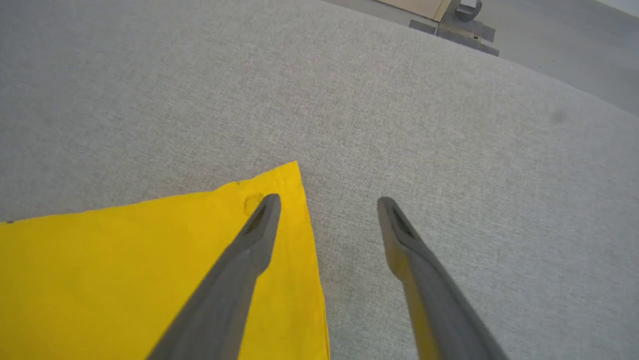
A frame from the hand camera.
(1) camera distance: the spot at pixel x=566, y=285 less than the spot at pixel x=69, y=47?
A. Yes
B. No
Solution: A.
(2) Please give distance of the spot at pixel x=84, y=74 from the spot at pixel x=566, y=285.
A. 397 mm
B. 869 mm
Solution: A.
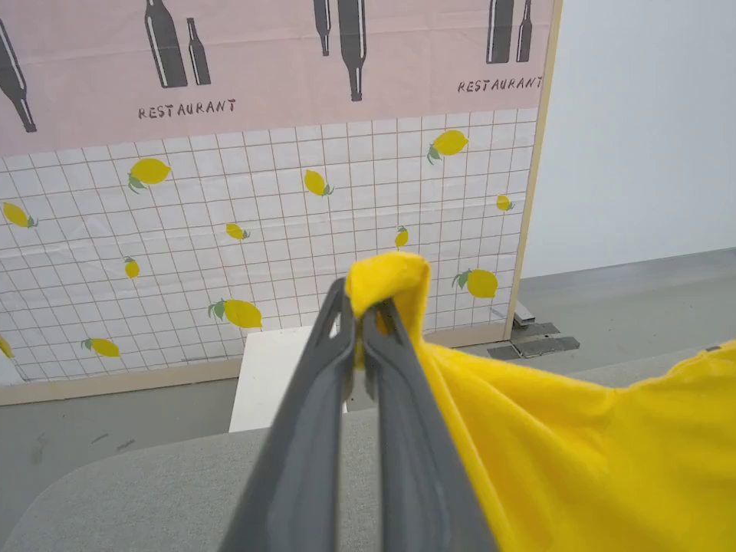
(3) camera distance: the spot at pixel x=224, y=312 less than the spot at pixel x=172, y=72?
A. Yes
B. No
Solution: B.
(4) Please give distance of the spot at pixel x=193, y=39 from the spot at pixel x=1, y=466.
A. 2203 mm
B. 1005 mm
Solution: B.
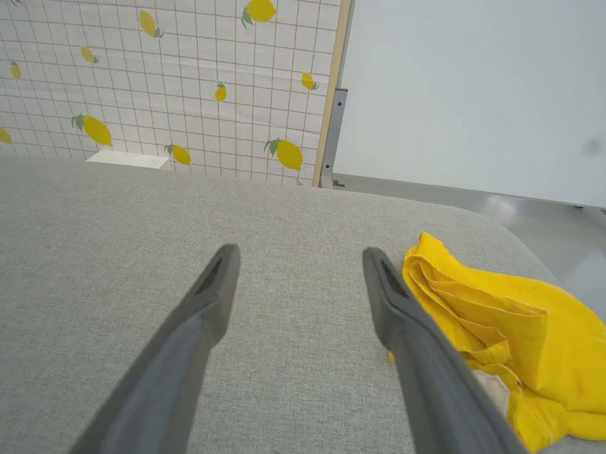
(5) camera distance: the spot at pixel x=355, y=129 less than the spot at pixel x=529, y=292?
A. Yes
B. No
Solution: B.
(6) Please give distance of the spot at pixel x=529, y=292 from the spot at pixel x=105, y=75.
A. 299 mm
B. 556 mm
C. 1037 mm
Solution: C.
